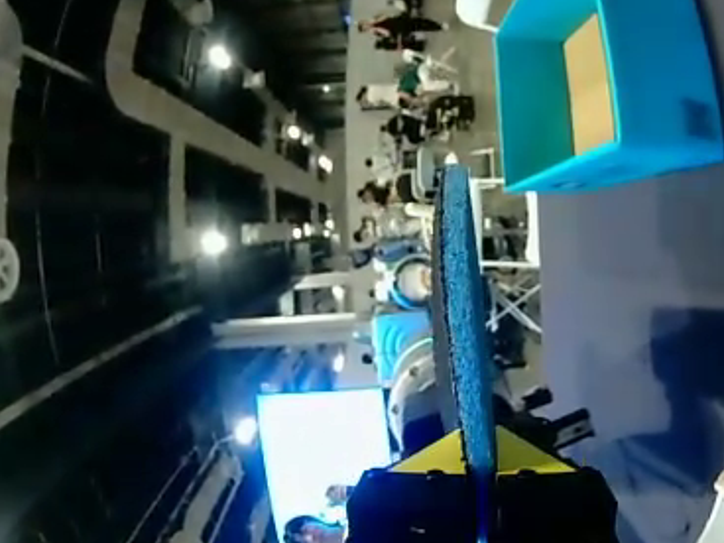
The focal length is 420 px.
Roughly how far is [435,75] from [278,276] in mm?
4227

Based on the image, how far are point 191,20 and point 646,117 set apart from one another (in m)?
7.27

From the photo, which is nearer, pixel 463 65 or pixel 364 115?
pixel 463 65

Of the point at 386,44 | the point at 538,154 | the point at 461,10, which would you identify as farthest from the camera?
the point at 386,44

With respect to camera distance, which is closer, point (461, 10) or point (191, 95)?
point (461, 10)

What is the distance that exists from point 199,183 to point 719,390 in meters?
6.93

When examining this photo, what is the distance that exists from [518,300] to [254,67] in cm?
653.6

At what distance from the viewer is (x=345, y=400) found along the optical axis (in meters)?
1.98

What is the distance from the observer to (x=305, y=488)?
6.049ft

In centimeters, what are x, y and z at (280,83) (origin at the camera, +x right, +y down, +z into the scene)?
(-176.9, -353.9, 737.2)

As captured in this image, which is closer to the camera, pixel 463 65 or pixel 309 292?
pixel 463 65

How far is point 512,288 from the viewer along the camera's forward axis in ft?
10.04

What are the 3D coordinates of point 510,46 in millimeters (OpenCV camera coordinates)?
(237, -405, 624)

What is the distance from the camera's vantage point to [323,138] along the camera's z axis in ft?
24.08

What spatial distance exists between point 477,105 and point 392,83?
2473 mm

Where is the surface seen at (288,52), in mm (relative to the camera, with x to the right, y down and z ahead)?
(-1658, -4086, 7090)

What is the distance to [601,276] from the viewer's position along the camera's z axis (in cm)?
59.0

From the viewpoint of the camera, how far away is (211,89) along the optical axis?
247.68 inches

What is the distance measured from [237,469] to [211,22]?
24.251ft

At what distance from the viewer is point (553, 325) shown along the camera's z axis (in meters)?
0.82

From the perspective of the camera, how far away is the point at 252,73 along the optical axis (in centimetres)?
686.3

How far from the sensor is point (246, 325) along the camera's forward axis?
6.43 metres

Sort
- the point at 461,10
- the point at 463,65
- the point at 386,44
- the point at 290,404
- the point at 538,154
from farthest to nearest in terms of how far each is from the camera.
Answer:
1. the point at 386,44
2. the point at 463,65
3. the point at 290,404
4. the point at 461,10
5. the point at 538,154
